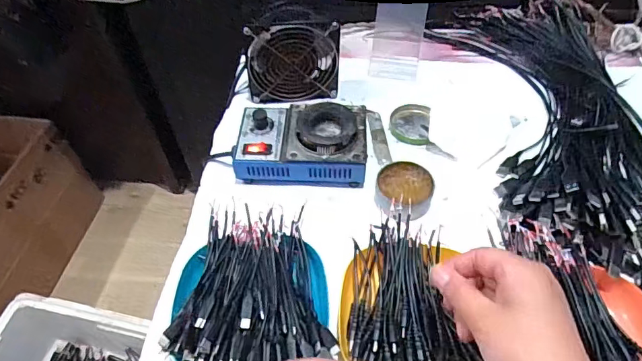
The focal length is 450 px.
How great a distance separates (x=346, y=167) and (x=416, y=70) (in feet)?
0.759

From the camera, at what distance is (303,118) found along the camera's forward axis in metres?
0.515

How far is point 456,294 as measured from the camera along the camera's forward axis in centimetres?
32.5

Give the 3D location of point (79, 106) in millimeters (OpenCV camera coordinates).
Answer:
(-532, -162, 1002)

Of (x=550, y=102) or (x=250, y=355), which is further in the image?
(x=550, y=102)

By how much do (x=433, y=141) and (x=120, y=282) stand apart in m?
0.815

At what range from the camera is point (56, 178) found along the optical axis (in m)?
1.008

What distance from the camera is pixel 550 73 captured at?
24.72 inches

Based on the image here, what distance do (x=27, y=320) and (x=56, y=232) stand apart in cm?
24.4

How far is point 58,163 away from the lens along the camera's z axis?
1007 millimetres

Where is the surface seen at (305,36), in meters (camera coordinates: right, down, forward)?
(-0.019, -0.179, 0.564)

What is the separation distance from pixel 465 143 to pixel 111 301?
2.796 ft

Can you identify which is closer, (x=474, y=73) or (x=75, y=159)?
(x=474, y=73)

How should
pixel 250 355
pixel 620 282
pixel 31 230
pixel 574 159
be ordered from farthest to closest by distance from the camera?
pixel 31 230 → pixel 574 159 → pixel 620 282 → pixel 250 355

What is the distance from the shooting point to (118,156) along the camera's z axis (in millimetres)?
1136

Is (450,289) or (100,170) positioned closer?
(450,289)

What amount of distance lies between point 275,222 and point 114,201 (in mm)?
845

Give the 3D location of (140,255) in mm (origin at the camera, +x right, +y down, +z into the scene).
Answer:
(-429, 178, 1080)

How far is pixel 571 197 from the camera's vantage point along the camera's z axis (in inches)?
17.85

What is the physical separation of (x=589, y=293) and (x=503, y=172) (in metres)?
0.169

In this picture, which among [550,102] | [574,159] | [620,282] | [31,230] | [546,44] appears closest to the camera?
[620,282]

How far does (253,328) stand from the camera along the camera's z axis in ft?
1.268

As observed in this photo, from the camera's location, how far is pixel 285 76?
1.944 ft
